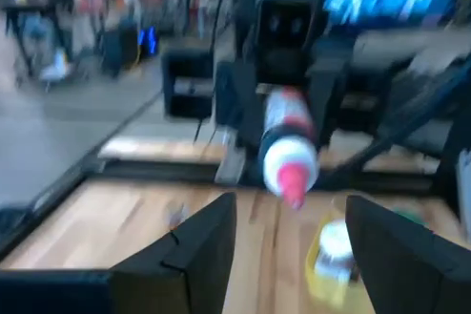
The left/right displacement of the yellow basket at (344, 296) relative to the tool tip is 3 in right.
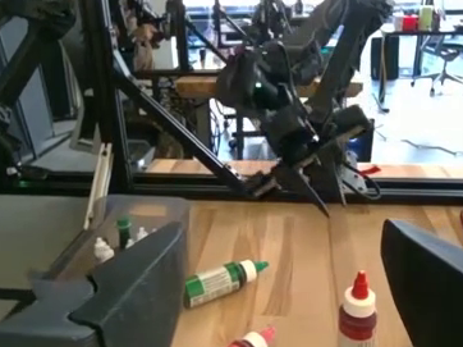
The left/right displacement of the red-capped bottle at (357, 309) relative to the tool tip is 3 in right.
